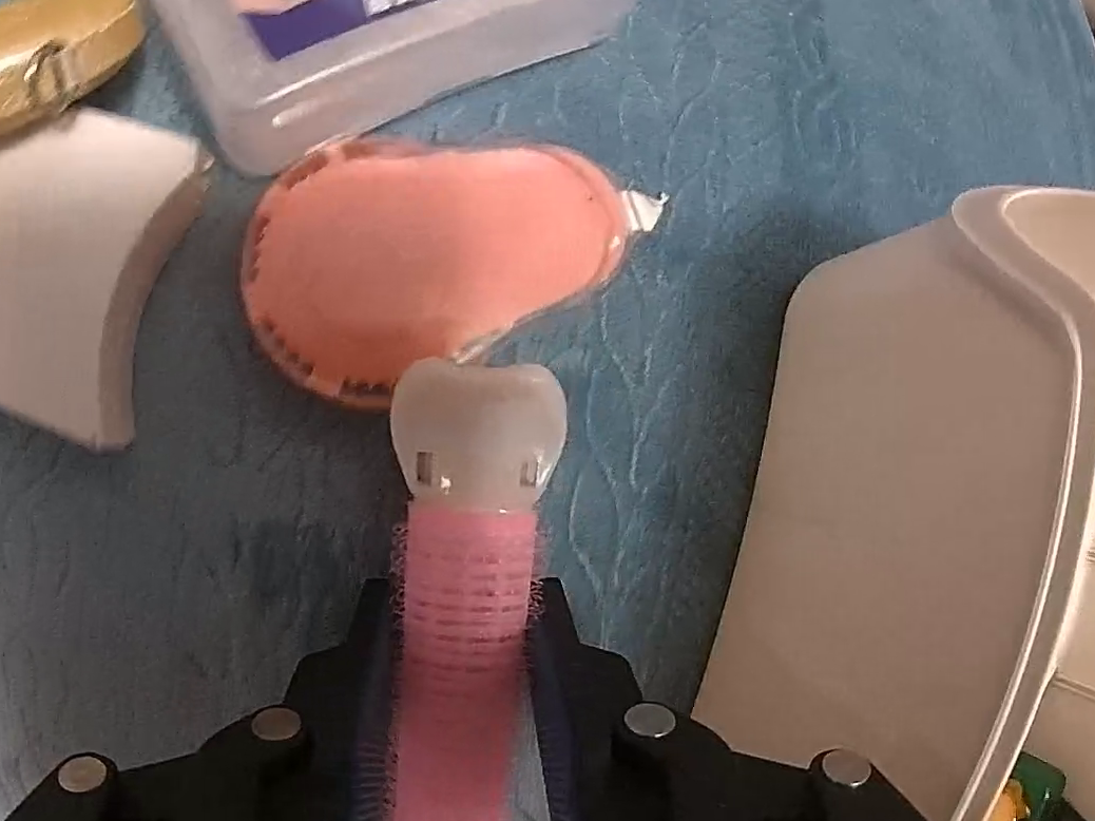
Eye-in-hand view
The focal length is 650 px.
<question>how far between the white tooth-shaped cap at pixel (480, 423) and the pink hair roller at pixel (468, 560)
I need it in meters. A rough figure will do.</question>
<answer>0.02 m.</answer>
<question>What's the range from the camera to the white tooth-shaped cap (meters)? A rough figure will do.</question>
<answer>0.09 m.</answer>
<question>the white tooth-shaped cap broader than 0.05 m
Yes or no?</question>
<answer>No.</answer>
